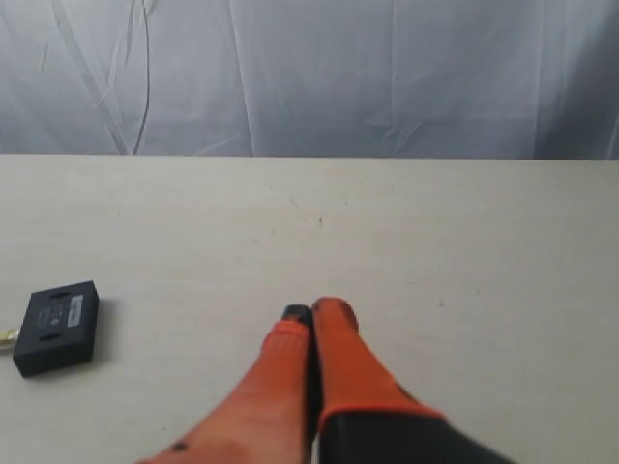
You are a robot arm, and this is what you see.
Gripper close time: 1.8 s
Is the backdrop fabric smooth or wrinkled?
Wrinkled
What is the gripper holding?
Nothing visible
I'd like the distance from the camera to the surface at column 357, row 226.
Depth: 22.2 in.
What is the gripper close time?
1.8 s
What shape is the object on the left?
A flat, rectangular box
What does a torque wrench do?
It tightens a fastener to a set amount of torque.
